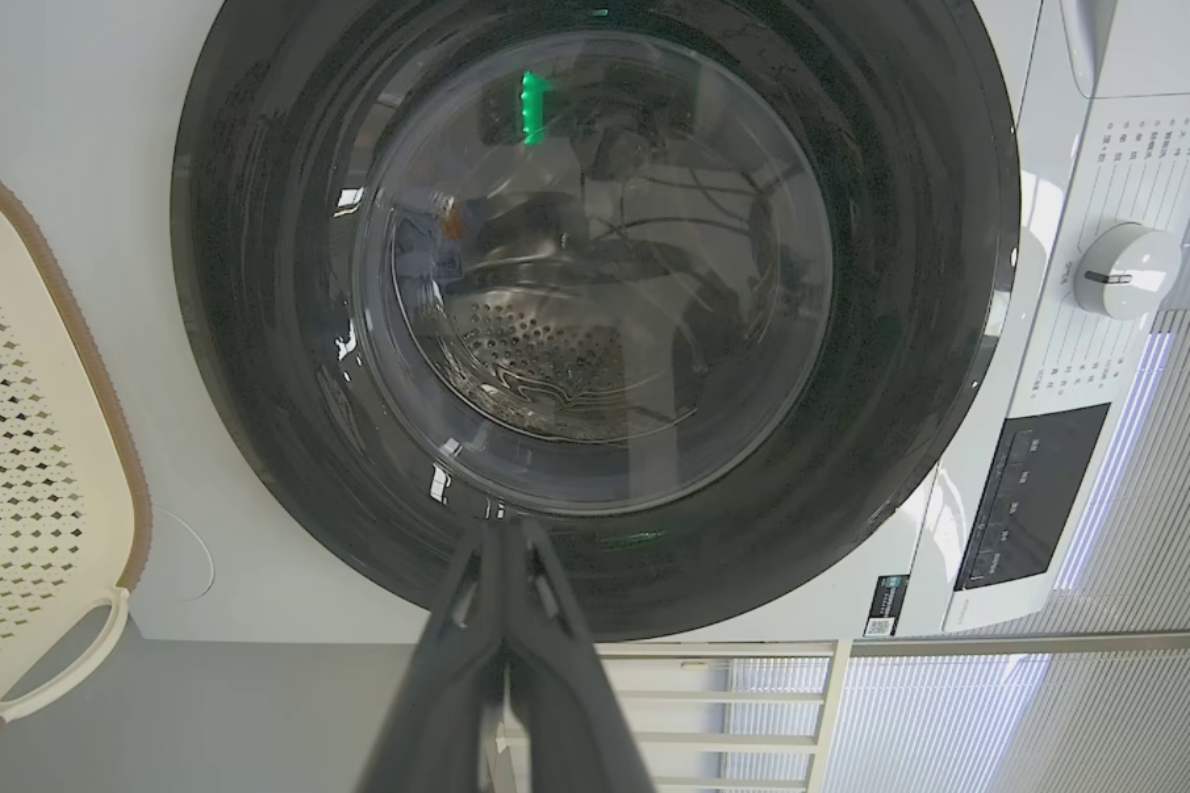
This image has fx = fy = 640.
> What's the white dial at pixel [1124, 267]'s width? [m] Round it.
About 0.05 m
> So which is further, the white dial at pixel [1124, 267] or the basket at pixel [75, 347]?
The basket
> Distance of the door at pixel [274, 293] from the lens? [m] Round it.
About 0.35 m
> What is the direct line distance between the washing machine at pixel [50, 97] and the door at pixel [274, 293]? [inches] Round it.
About 7 in
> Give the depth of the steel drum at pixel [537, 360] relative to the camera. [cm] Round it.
About 42 cm
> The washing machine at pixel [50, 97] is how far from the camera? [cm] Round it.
About 35 cm
